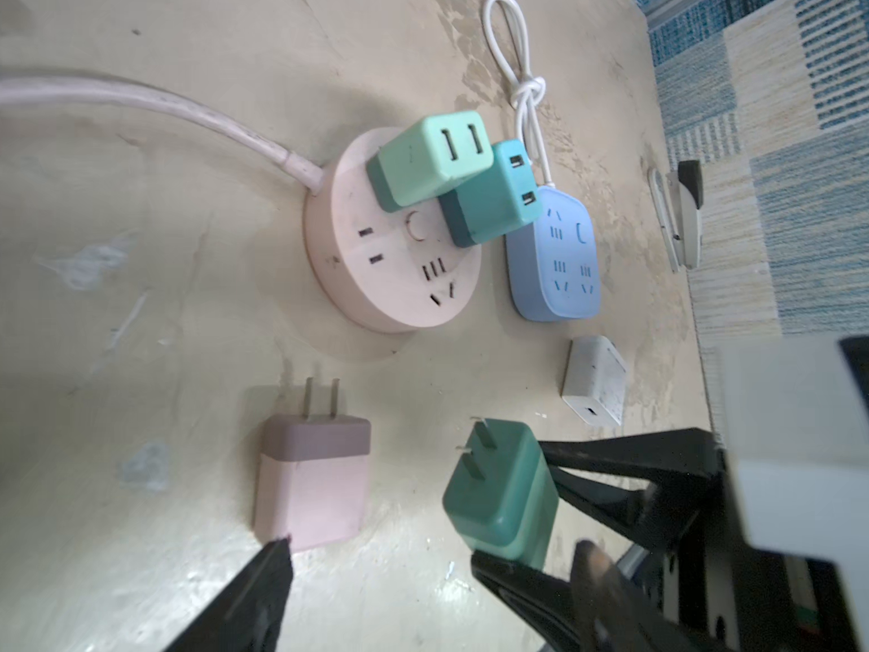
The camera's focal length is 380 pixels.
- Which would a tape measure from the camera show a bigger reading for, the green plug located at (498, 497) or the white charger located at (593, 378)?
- The white charger
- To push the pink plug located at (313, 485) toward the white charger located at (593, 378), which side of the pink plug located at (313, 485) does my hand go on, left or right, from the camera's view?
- Left
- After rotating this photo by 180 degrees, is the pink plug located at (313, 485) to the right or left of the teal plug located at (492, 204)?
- Right
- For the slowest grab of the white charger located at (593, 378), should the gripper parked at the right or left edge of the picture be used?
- Left
